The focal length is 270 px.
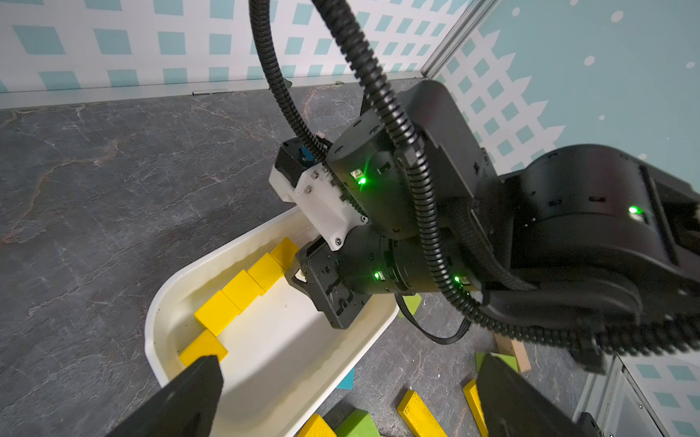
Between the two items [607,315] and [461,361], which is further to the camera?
[461,361]

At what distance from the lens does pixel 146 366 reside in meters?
0.25

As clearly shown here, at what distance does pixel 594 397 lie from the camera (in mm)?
519

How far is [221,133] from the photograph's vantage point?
368 millimetres

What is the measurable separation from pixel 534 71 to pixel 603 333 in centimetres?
63.2

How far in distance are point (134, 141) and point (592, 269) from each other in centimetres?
41.9

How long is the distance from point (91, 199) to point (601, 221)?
404 millimetres

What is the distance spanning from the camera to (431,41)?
0.65 m

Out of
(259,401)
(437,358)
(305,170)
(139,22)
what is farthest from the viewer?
(437,358)

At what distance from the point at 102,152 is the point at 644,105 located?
2.659 feet

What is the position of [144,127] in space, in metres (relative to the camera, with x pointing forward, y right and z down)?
(0.324, -0.249, -0.103)

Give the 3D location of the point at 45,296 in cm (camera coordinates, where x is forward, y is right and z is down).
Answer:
(23.2, -26.6, 6.4)

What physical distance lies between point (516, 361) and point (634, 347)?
0.38 meters

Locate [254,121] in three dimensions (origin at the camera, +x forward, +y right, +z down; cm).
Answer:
(40.0, -14.1, -13.4)

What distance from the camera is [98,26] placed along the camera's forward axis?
289 millimetres

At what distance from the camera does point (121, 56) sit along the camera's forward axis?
0.32 meters

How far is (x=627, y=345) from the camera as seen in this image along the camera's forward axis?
113 millimetres

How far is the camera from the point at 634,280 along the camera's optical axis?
11.2cm

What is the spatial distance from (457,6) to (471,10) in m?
0.04

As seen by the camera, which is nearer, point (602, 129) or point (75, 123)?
point (75, 123)

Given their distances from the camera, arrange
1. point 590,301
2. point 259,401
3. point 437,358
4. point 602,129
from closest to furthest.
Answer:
1. point 590,301
2. point 259,401
3. point 437,358
4. point 602,129

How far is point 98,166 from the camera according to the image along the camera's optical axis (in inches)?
11.26

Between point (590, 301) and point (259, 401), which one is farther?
point (259, 401)
